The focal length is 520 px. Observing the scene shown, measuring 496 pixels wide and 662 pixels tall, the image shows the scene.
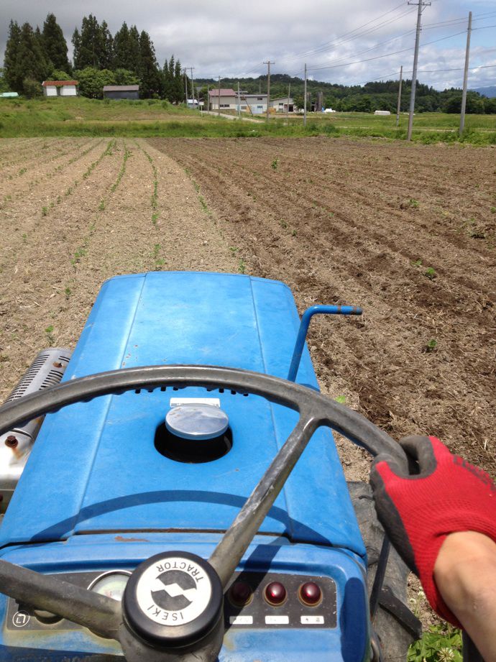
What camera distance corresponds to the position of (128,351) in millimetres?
1729

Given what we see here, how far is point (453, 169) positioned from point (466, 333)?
1352 cm

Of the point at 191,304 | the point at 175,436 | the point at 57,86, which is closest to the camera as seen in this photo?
the point at 175,436

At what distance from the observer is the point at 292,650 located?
922mm

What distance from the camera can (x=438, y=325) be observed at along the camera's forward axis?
5117 mm

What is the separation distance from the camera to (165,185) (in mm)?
13750

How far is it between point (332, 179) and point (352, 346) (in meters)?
10.6

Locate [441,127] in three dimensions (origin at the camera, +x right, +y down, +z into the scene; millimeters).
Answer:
(16131, -16939, 43500)

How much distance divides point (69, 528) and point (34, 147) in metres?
29.3

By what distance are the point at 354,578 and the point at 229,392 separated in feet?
2.26

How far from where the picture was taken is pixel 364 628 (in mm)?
977

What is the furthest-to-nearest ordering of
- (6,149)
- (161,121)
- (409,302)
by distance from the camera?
(161,121)
(6,149)
(409,302)

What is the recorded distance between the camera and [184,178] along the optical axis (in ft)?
49.6

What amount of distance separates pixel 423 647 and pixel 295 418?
1274 millimetres

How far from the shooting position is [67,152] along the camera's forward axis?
78.3 ft

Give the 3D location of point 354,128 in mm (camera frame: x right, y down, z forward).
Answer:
(8627, -16382, 42219)

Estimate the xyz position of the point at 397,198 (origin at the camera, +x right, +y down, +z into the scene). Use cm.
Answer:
(323, -287, 1133)

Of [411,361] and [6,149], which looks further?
[6,149]

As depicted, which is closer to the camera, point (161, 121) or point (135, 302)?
point (135, 302)

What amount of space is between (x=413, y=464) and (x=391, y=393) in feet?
10.3

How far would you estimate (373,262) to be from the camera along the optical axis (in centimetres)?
698

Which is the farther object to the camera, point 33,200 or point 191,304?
point 33,200

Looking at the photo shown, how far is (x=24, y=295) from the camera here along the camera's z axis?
5.89 metres
